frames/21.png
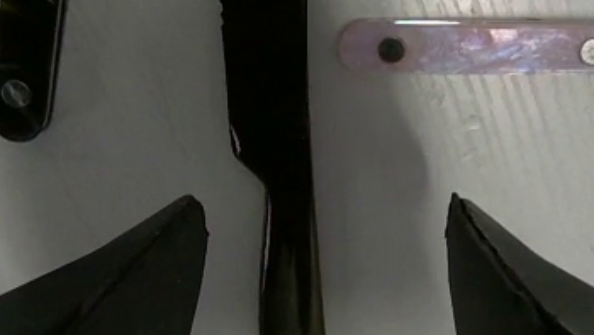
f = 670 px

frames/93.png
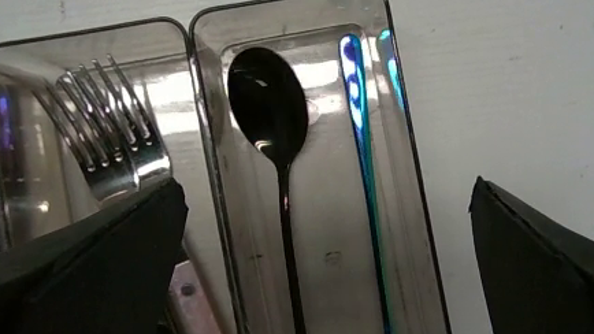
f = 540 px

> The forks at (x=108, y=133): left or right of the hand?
left
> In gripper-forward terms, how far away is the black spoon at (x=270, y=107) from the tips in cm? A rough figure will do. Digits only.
8
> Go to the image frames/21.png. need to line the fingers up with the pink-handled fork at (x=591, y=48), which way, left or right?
right
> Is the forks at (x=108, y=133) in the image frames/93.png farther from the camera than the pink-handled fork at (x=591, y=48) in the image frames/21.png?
yes
